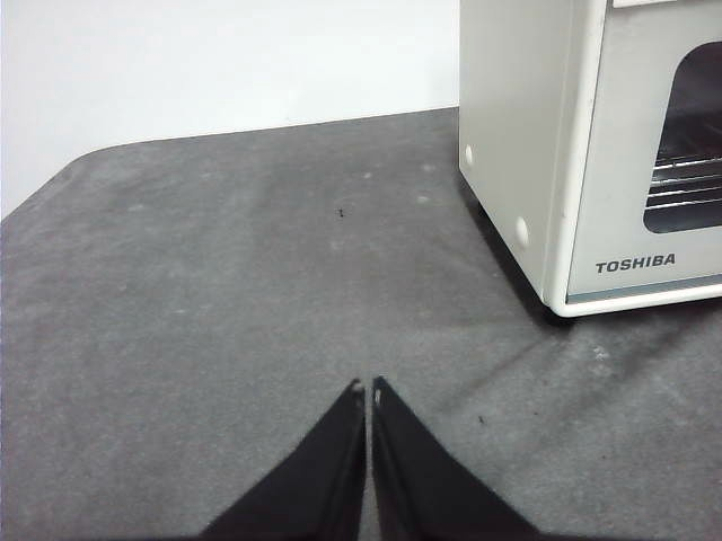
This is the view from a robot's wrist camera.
What's nearer the camera in this picture, pixel (687, 383) or pixel (433, 68)?
=> Pixel (687, 383).
Along the viewing direction, how far away is pixel (549, 458)? Roughly is fine.
=> 23 cm.
How far away does pixel (337, 384) sit from the point where this was shot? Roughly is fine.
=> 29 cm.
I need the actual distance from pixel (677, 78) to pixel (557, 290), not the on-screen one. Roughly is fine.
=> 11 cm.
Less than 20 cm between the lens and pixel (203, 316)?
=> No.
